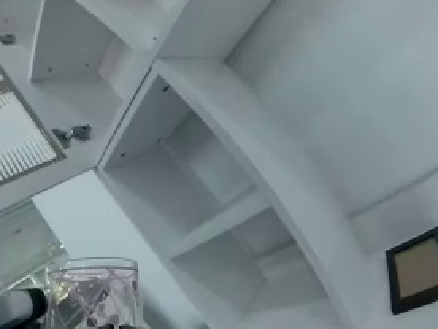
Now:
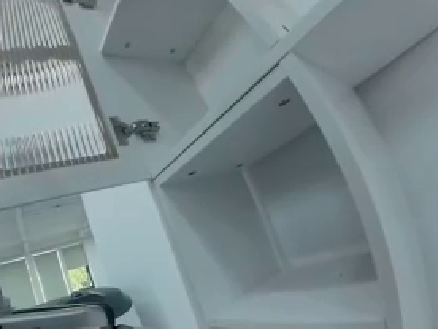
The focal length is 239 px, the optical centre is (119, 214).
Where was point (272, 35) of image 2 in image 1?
[143, 49]
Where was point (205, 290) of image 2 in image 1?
[158, 235]
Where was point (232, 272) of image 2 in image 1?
[175, 218]
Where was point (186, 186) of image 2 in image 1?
[124, 166]
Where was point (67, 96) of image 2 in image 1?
[14, 119]
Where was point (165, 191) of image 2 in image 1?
[109, 173]
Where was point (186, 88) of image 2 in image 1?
[104, 91]
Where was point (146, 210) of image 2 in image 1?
[101, 202]
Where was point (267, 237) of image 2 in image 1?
[196, 188]
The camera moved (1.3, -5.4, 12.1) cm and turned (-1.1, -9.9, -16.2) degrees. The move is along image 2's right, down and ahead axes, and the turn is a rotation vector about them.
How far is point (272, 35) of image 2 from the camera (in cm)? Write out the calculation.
In image 1: (143, 49)
Lens distortion: too large to triangulate
Estimated depth ≈ 16.9 cm
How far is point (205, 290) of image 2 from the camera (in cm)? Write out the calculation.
In image 1: (158, 235)
Lens distortion: too large to triangulate
Estimated depth ≈ 37.2 cm
